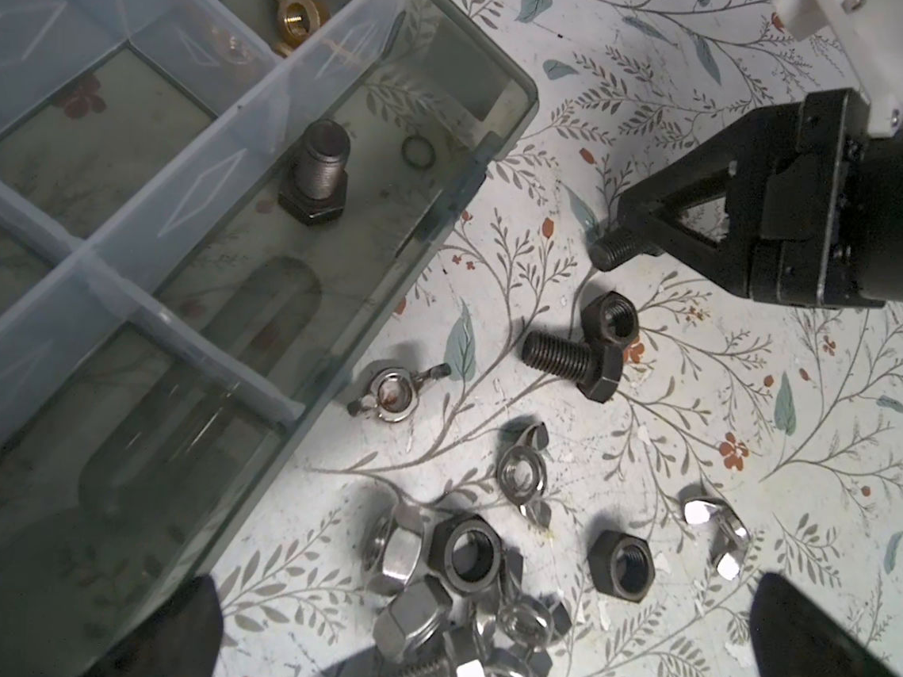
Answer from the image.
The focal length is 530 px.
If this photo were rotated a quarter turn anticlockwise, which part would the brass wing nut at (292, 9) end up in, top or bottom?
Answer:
bottom
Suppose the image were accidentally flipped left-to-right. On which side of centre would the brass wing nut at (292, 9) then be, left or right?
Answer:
right
